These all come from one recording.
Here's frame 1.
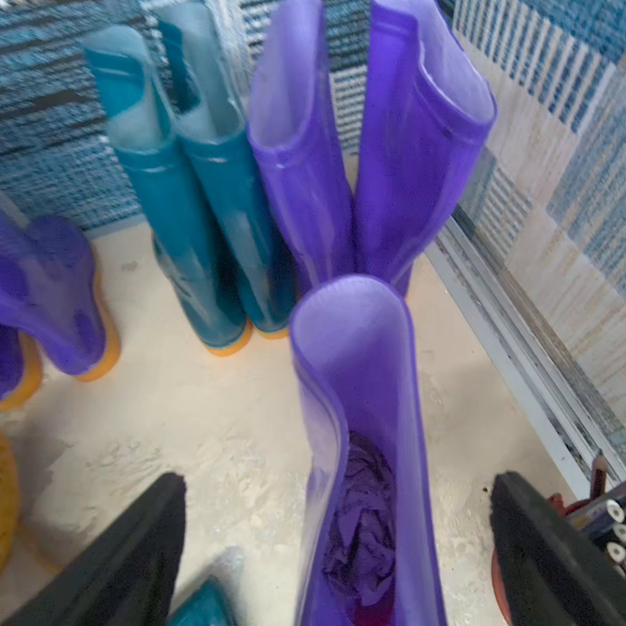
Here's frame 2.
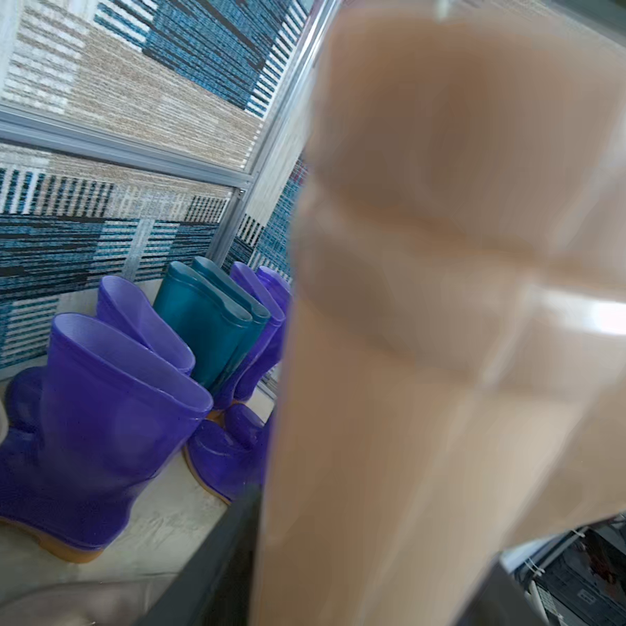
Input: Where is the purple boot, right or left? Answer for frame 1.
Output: right
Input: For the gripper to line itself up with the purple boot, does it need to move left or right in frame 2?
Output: left
